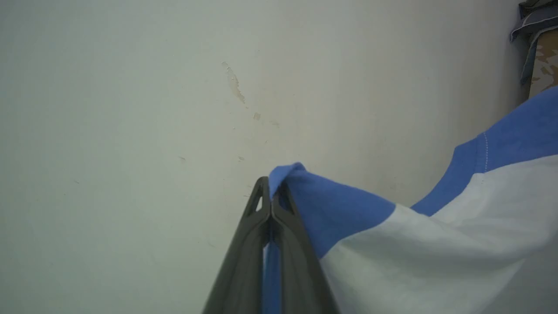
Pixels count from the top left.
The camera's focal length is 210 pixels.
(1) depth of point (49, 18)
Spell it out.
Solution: Three hundred seven millimetres
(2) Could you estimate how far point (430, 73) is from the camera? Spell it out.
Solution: Six hundred thirteen millimetres
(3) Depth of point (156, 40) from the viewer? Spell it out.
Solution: Three hundred sixty-five millimetres
